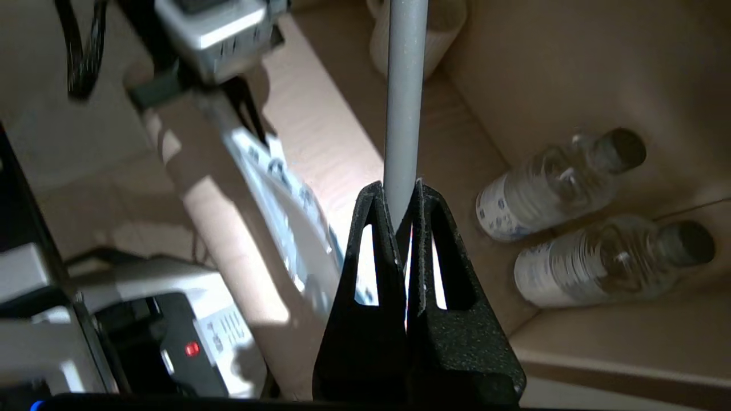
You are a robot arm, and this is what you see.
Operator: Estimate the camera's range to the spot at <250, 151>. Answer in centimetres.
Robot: 26.4 cm
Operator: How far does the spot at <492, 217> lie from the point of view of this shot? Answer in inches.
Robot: 15.2 in
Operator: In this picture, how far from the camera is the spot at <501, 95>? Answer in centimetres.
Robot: 42.8 cm
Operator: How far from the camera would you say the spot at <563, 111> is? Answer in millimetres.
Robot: 367 mm
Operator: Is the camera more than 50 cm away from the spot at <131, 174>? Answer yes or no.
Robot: Yes
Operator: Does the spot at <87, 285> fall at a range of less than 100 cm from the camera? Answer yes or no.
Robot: Yes
